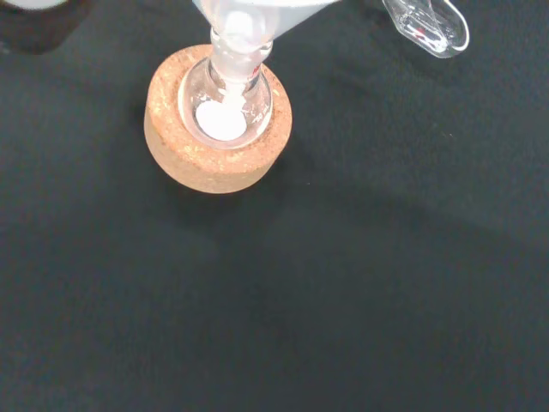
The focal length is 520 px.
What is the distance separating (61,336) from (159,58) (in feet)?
0.546

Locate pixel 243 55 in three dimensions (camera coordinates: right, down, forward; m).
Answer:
(-0.014, -0.065, 0.224)

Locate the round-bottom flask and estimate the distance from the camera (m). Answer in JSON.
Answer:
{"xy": [227, 102], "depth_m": 0.264}

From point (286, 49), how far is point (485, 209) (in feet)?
0.562

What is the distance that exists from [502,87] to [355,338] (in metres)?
0.233

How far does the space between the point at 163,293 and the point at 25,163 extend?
0.097 meters

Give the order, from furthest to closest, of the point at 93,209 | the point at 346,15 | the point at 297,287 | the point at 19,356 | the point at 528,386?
the point at 346,15
the point at 528,386
the point at 297,287
the point at 93,209
the point at 19,356

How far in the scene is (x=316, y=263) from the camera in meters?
0.301

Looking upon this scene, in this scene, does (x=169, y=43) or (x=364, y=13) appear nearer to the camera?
(x=169, y=43)

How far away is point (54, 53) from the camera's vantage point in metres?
0.295

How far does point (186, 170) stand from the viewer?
0.905 ft

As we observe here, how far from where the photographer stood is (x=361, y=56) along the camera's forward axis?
0.366 metres

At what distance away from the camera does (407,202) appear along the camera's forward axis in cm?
33.6

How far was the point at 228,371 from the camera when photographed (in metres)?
0.266

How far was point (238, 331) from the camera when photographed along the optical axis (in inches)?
10.79

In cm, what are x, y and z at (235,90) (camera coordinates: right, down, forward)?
(-2.0, -5.7, 25.5)

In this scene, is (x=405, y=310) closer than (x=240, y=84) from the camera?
No

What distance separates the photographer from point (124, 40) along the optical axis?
31.1 centimetres
